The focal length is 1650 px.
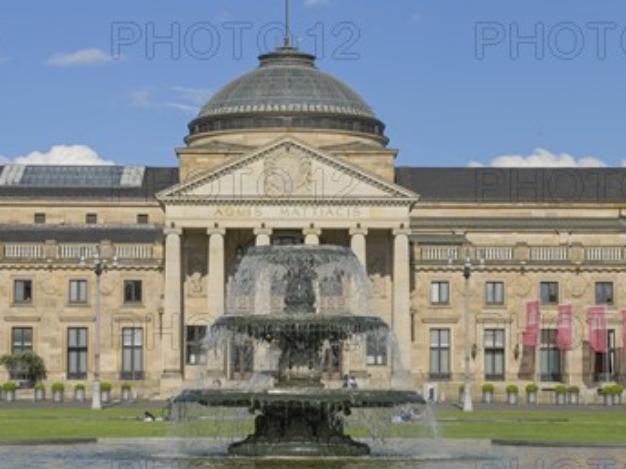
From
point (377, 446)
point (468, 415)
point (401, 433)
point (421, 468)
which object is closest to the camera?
point (421, 468)

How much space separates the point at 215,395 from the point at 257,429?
1863mm

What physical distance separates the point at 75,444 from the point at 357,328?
933 cm

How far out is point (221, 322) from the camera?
36.6 meters

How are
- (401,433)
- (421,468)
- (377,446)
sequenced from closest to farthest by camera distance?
(421,468), (377,446), (401,433)

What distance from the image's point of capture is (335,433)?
121ft

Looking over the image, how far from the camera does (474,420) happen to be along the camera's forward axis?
6133 centimetres

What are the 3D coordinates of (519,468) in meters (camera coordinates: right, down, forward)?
(4.15, 4.70, 33.28)

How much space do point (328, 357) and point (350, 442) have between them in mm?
4382

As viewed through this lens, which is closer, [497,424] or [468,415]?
[497,424]

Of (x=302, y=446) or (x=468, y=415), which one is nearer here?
(x=302, y=446)

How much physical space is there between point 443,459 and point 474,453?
8.90 ft

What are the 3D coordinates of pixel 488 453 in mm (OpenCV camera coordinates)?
(4066, 5079, 38307)

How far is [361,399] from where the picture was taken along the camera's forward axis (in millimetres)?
35014

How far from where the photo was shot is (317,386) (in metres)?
37.2

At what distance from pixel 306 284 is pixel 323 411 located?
3.34m

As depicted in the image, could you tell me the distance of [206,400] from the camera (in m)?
35.3

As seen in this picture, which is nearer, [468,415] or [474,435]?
[474,435]

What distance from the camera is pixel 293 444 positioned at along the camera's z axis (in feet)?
117

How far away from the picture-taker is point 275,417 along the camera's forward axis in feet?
119

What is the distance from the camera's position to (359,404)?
35107 mm

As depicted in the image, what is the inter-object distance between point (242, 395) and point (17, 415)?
32.7m

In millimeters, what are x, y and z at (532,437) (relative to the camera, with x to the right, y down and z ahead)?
(6223, 5760, 46963)
